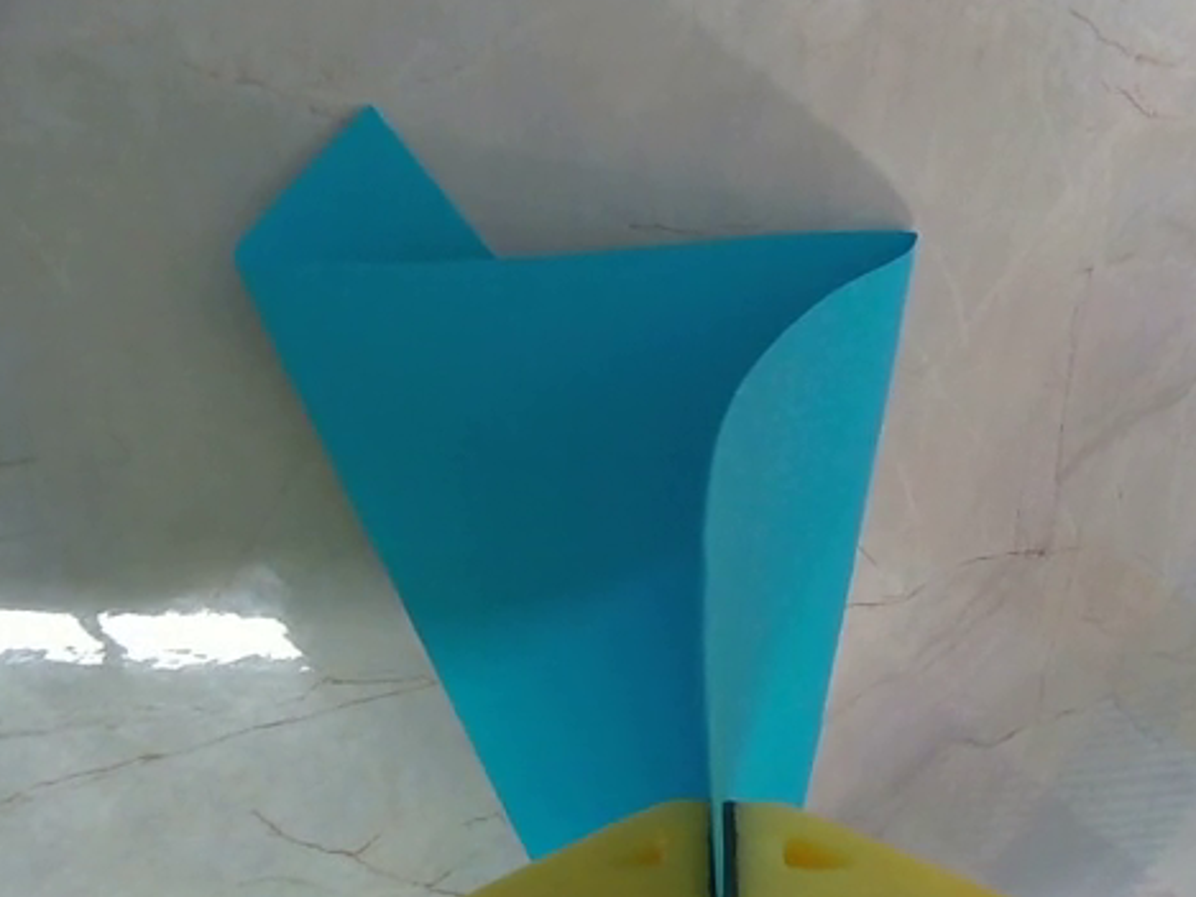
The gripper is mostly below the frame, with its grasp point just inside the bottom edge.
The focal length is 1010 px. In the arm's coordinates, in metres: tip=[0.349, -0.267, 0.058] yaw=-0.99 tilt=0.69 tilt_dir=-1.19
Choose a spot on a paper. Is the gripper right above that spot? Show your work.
Paper: at (604, 527)
Spot straight below the gripper: (545, 670)
Gap right in the picture ≈ 0.010 m
Gap up in the picture ≈ 0.015 m
Picture right, in the arm's axes = (cos(yaw), sin(yaw)) = (cos(-0.99), sin(-0.99)) = (0.549, -0.836)
Picture up, in the arm's axes = (-sin(yaw), cos(yaw)) = (0.836, 0.549)
Move = gap right × picture right + gap up × picture up = 0.010 × (0.549, -0.836) + 0.015 × (0.836, 0.549) = (0.018, 0.000) m
New position = tip + move = (0.349, -0.267) + (0.018, 0.000) = (0.367, -0.267) m
Length of the move = √(0.018² + 0.000²) = 0.018 m
Lined up (within 0.02 m)? 0.018 < 0.02, so yes
